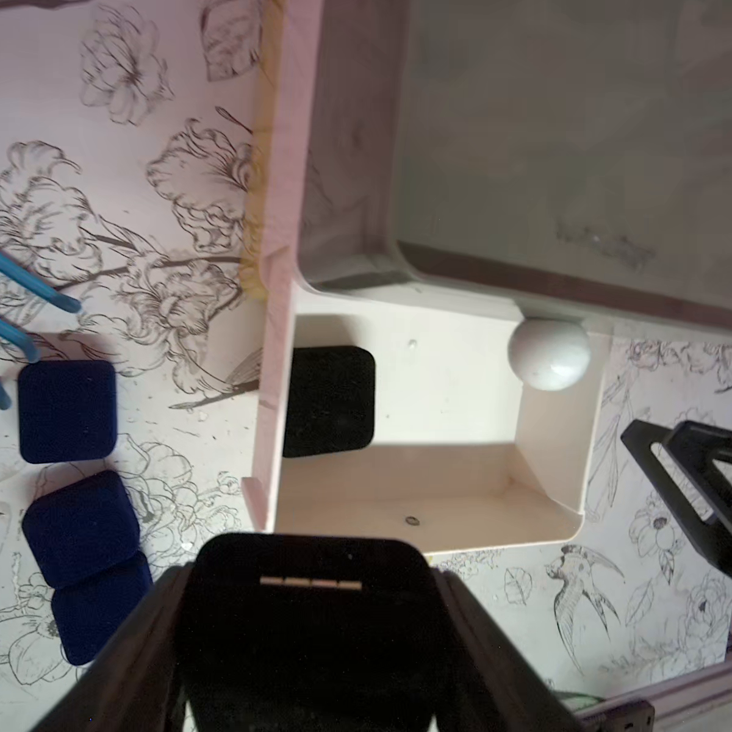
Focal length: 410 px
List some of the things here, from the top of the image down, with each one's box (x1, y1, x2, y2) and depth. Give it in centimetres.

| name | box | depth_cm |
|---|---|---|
| white plastic box | [274, 290, 610, 553] | 27.9 |
| white ball | [508, 318, 590, 391] | 15.3 |
| black square block | [283, 346, 376, 458] | 22.3 |
| dark blue square block | [18, 361, 117, 464] | 25.1 |
| dark blue square block | [22, 471, 140, 589] | 26.1 |
| dark blue square block | [51, 552, 153, 666] | 26.8 |

